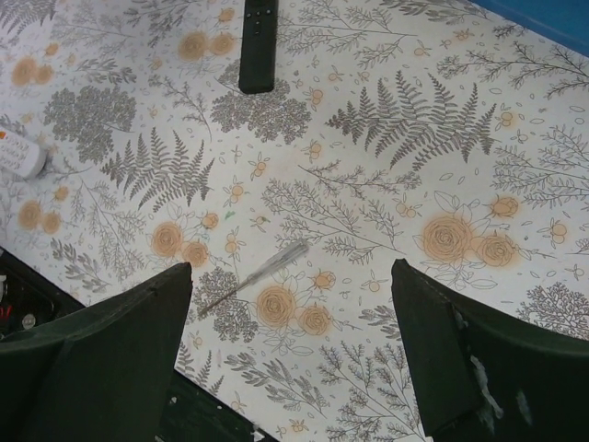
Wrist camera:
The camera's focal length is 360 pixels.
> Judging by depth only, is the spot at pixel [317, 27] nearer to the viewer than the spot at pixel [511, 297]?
Nope.
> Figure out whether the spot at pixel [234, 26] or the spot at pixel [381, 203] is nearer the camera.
The spot at pixel [381, 203] is nearer.
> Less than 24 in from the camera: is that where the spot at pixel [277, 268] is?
Yep.
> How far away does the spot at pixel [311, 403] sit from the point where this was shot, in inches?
Roughly 13.0 in from the viewpoint.
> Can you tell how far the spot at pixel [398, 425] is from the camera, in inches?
I'd estimate 12.1 in.
